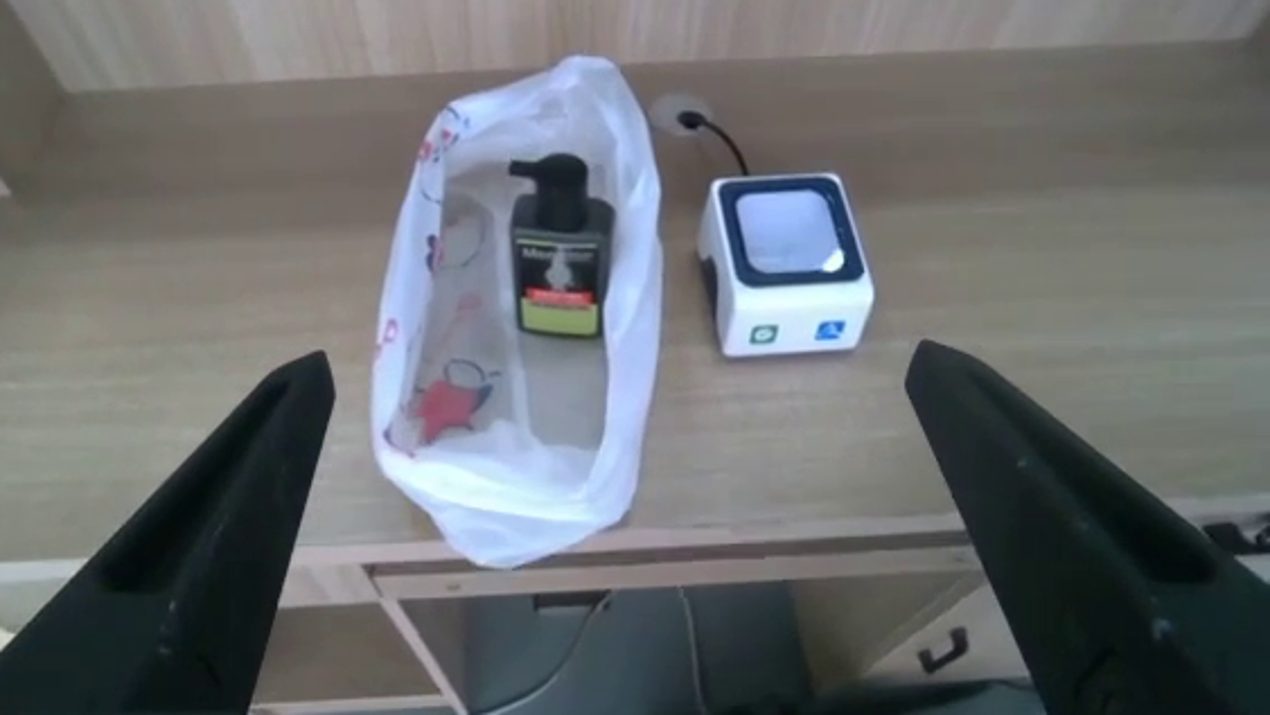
The bag @ (510, 409) vs the bottle: which one is larger in actual size?
Answer: bag
Picture-wise, is the bag @ (510, 409) up or down from the black cap @ (560, 172)?
Answer: down
To drag the bag @ (510, 409) across to the bottle, does it go up or down in the image?
Answer: up
